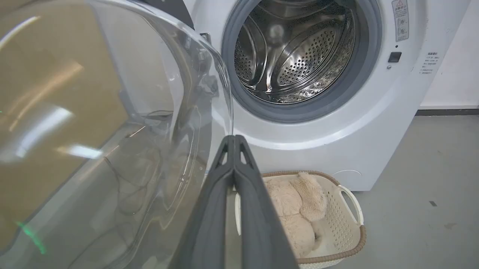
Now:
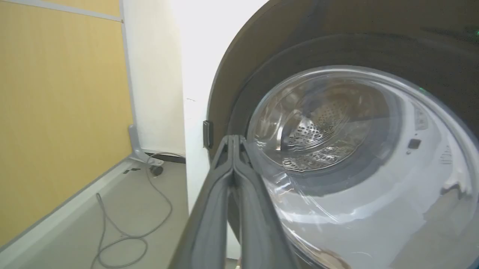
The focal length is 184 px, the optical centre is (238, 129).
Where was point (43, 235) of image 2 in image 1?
[65, 199]
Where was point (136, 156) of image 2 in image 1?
[133, 120]
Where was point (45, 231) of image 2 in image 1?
[66, 196]
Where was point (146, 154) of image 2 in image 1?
[142, 117]
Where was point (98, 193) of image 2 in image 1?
[106, 158]
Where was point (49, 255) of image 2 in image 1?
[75, 214]
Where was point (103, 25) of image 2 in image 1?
out of view
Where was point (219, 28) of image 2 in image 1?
out of view
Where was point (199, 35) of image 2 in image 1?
out of view
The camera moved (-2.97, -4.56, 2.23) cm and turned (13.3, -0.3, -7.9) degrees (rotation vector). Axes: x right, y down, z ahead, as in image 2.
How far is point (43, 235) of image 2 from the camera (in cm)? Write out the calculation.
In image 1: (65, 199)
Lens distortion: too large to triangulate
Estimated depth ≈ 62.8 cm
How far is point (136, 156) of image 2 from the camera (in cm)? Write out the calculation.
In image 1: (133, 120)
Lens distortion: small
With the camera's turn undone = (133, 120) rotated by (-13.3, 0.3, 7.9) degrees = (133, 148)
Shift in y = 148 − 156 = -8 px, too small to triangulate
Estimated depth ≈ 107.7 cm
